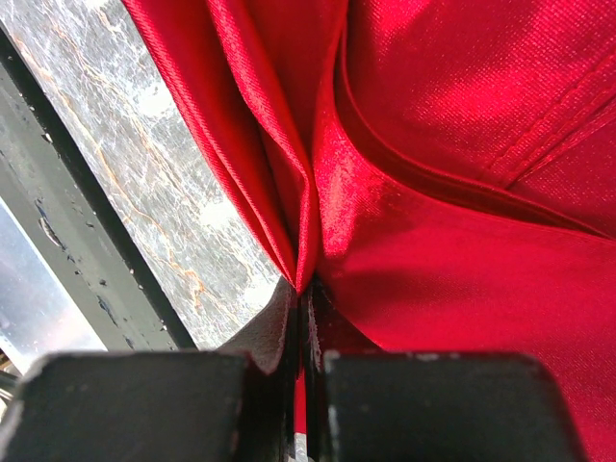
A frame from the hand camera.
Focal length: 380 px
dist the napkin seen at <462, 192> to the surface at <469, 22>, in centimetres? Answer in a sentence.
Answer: As the crow flies, the napkin seen at <462, 192> to the surface at <469, 22> is 4 cm.
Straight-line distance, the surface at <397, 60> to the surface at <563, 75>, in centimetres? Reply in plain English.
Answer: Straight-line distance, the surface at <397, 60> to the surface at <563, 75>: 4 cm.
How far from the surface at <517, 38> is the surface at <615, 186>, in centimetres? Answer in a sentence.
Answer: Going straight from the surface at <615, 186> to the surface at <517, 38> covers 4 cm.
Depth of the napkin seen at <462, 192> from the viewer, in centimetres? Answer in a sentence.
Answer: The napkin seen at <462, 192> is at a depth of 10 cm.
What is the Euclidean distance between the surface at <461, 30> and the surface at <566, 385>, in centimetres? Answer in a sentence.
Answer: The Euclidean distance from the surface at <461, 30> to the surface at <566, 385> measures 11 cm.
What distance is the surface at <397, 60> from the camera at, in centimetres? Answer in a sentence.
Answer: The surface at <397, 60> is at a depth of 9 cm.
